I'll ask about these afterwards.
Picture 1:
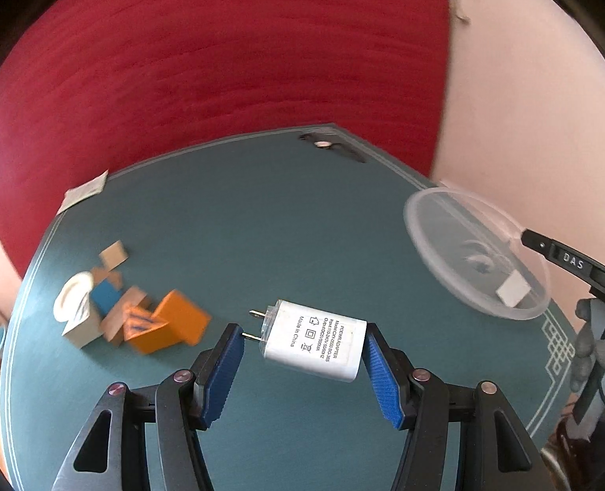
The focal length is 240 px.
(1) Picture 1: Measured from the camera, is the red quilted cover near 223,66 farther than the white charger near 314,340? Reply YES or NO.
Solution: YES
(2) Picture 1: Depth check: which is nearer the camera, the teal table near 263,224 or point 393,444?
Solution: point 393,444
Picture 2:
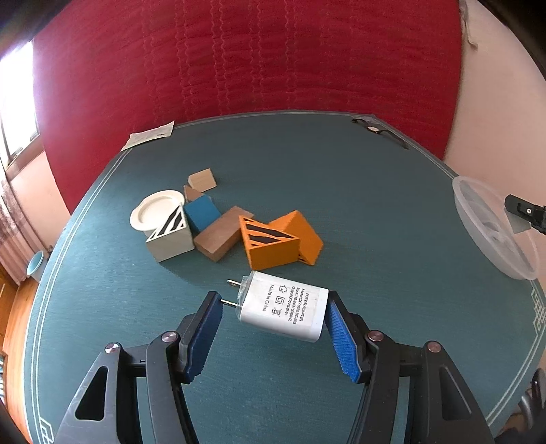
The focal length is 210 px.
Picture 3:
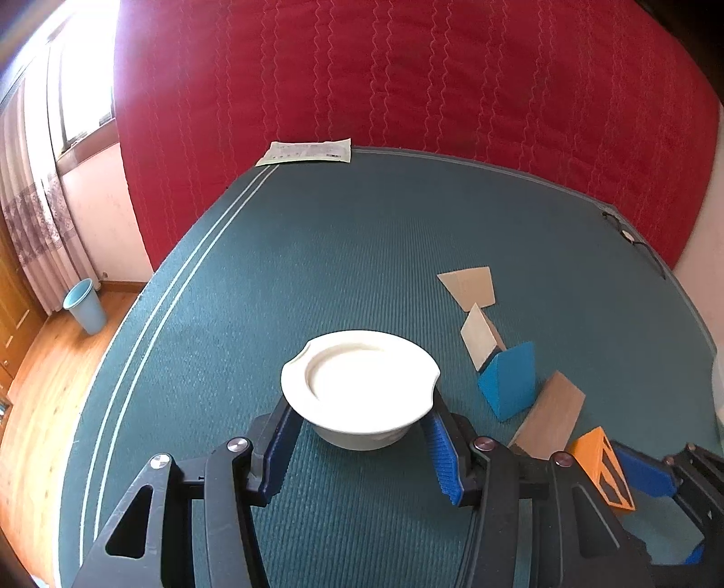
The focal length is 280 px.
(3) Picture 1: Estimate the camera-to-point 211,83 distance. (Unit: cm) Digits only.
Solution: 47.0
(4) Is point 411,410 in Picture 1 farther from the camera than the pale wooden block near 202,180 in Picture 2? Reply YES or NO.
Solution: NO
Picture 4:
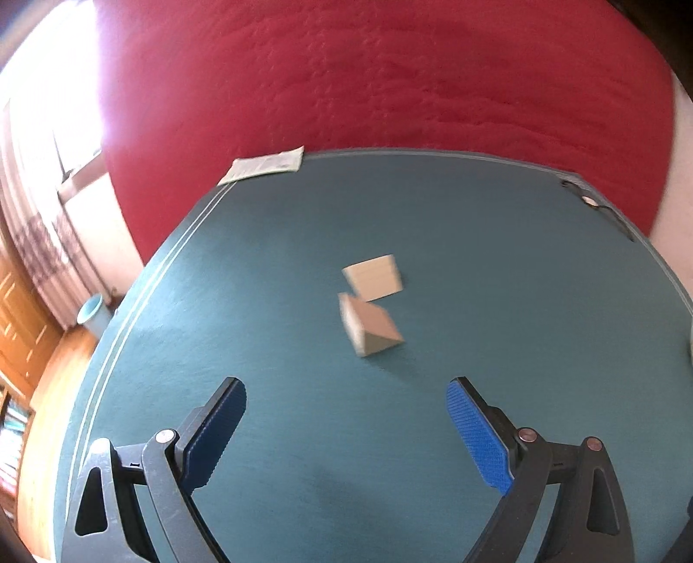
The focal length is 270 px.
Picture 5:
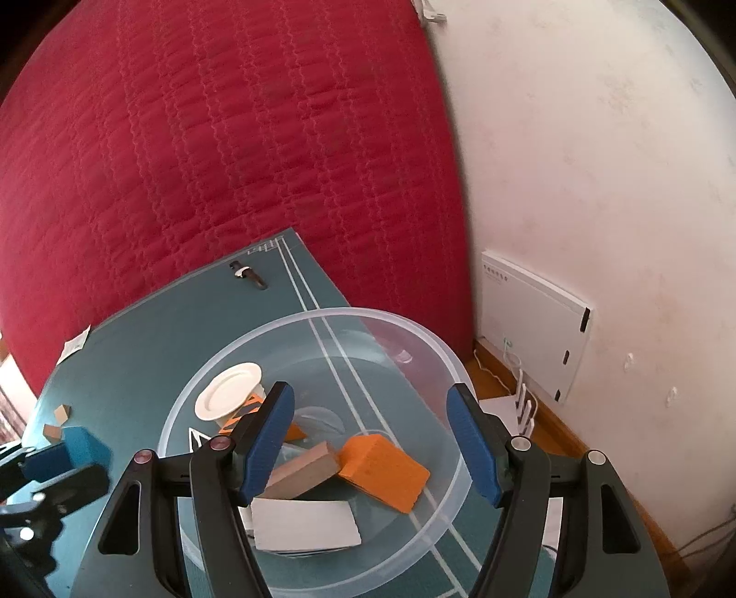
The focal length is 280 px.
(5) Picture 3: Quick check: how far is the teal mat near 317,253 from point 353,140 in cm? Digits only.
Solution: 35.4
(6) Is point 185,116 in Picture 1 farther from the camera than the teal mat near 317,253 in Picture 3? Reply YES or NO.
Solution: YES
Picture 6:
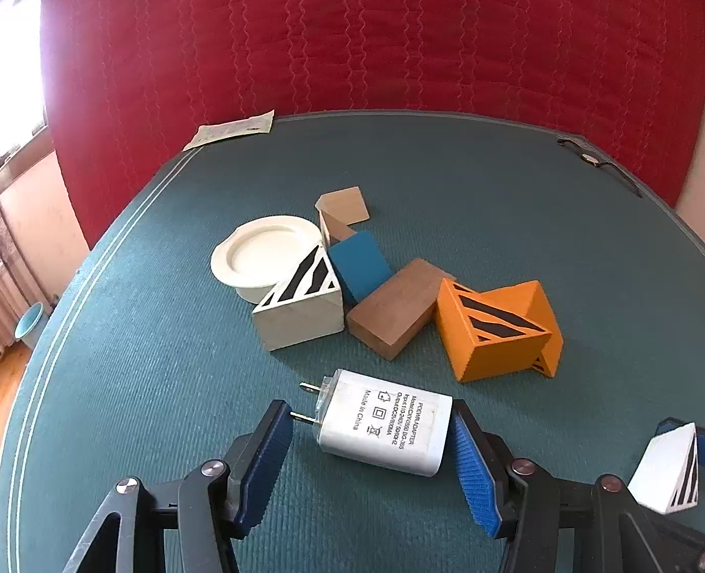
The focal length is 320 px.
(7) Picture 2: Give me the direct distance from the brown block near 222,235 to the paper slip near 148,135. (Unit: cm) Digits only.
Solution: 47.2
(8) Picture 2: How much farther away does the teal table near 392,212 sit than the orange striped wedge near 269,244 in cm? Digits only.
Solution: 7.1
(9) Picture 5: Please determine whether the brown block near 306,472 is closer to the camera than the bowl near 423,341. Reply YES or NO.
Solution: YES
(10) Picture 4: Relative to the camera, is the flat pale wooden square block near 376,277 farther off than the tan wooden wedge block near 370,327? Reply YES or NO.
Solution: YES
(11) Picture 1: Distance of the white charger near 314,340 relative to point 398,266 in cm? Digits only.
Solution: 17.7
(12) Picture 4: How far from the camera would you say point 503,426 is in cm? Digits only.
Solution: 7.0
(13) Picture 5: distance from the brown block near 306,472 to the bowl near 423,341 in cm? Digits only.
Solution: 11.8
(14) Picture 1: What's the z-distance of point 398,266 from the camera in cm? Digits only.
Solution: 24.6
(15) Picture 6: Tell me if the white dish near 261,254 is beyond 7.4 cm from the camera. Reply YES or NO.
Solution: YES
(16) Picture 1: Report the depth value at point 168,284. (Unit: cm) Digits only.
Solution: 22.4
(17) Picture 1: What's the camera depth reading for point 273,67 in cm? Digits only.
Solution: 49.6
